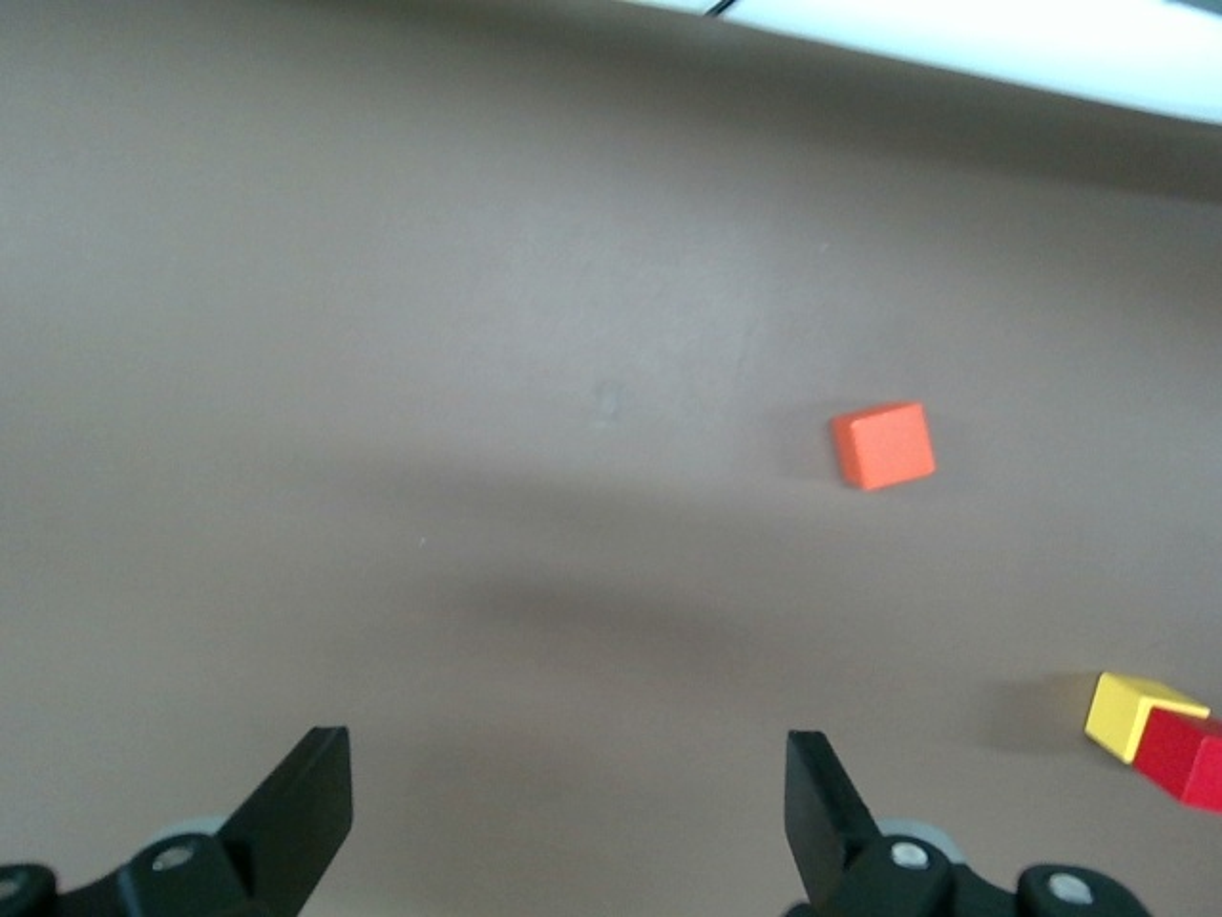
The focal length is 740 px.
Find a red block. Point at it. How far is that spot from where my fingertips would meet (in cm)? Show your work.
Where the fingertips would meet: pixel (570, 746), depth ≈ 16.4 cm
Red block: pixel (1180, 746), depth ≈ 48.5 cm
Forward = object depth - fingertip depth = 48.5 - 16.4 = 32.1 cm
Right of the fingertips ≈ 38.3 cm
Down from the fingertips ≈ 12.2 cm
Total distance = √(forward² + right² + down²) = √(32.1² + 38.3² + 12.2²) = 51.4 cm
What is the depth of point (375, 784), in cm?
57.7
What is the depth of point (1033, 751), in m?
0.570
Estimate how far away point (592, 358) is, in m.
0.545
